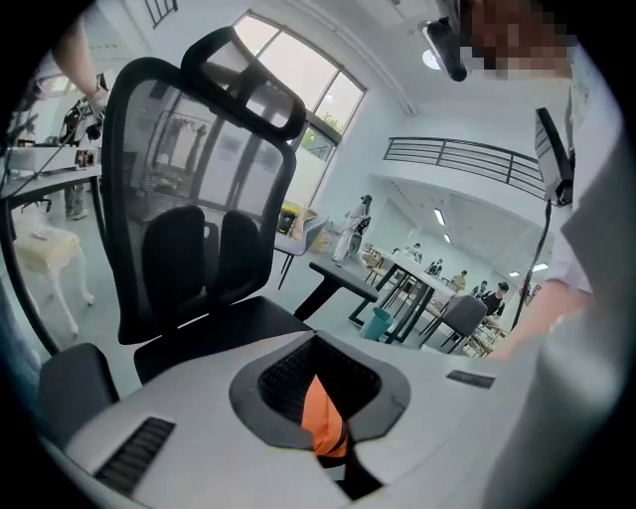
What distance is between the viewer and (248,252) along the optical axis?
16.92 inches

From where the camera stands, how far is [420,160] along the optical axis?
2927 mm

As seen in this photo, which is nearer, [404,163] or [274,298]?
[274,298]

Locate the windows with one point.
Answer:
[299,75]

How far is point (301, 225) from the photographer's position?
3.226m

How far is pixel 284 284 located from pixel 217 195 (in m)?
1.383

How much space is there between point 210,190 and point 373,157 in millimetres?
4609

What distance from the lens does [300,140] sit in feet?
9.522

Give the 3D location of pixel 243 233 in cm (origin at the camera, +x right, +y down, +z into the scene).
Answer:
(-21.0, -6.1, 39.3)

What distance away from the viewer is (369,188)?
4118mm

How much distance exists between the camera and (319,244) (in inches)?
125.37

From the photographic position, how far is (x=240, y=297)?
1.645ft

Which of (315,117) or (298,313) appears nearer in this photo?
(298,313)

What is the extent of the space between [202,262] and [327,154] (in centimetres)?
406.8

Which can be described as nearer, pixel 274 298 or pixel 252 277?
pixel 252 277

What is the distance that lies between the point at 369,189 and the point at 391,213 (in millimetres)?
1904

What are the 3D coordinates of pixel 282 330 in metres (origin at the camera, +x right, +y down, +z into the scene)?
(-0.120, 0.252, 0.462)

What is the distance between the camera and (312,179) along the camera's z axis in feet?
11.602
